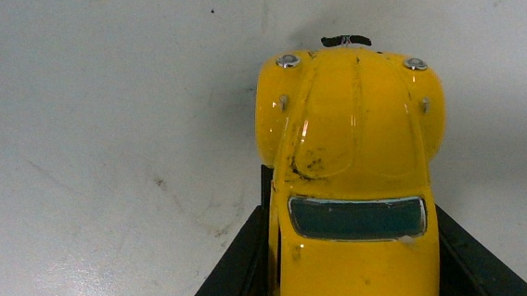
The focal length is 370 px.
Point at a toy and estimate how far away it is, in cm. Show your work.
Pixel: (351, 119)
Endpoints: (271, 197), (431, 197)
Span in the image = 431 - 271 = 160 px
Real span ~ 3.5 cm
Depth = focal length * real span / span in the image = 370 * 3.5 / 160 = 8.1 cm
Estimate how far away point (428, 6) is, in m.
0.12
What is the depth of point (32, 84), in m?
0.10
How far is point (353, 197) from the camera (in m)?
0.08
